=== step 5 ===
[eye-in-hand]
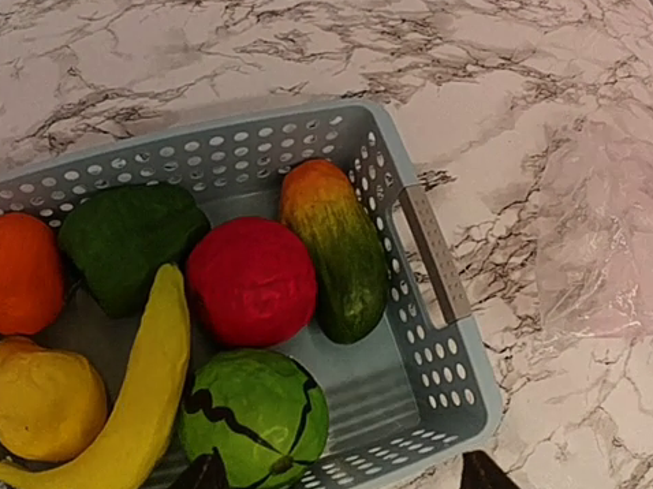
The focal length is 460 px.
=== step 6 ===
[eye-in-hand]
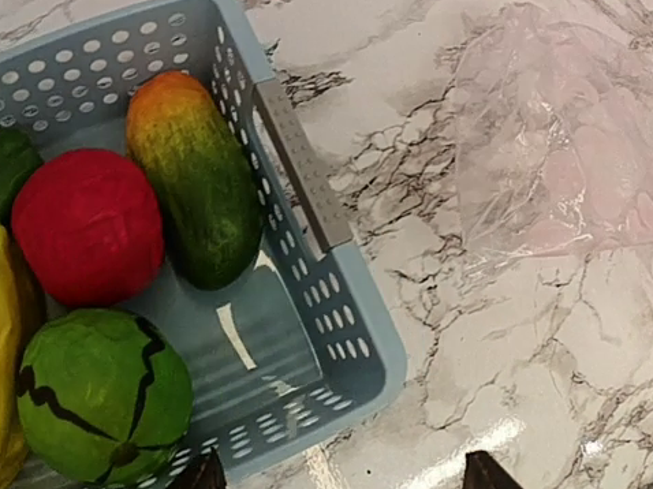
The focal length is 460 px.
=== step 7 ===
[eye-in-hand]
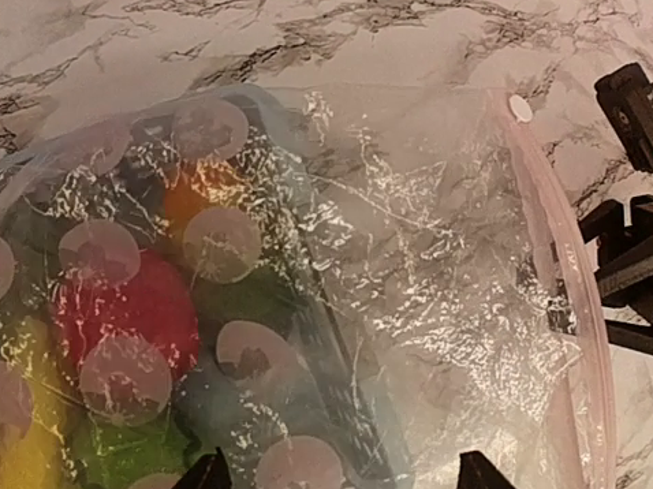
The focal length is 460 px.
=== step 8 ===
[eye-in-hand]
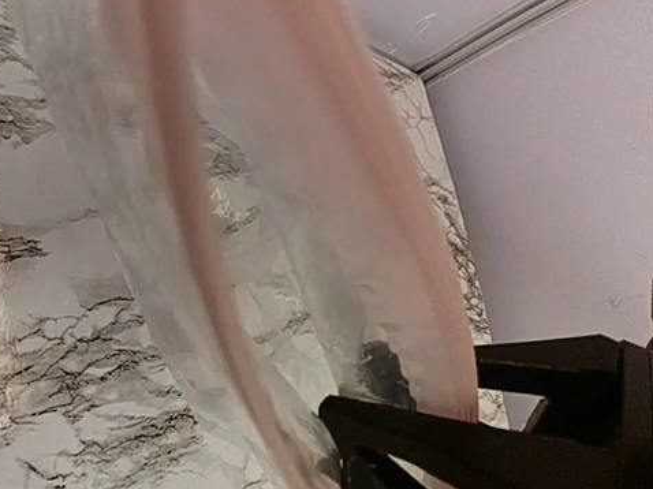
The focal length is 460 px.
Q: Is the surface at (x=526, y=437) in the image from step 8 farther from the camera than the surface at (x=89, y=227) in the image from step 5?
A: No.
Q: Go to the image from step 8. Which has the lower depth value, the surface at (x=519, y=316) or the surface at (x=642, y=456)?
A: The surface at (x=642, y=456).
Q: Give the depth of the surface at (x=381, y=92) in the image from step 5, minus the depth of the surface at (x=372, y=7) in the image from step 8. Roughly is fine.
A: -0.20 m.
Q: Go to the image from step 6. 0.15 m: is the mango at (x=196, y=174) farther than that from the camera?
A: Yes.
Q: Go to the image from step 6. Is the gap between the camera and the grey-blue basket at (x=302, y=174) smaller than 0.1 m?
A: No.
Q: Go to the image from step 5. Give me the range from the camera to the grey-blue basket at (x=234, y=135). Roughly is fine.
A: 0.26 m.
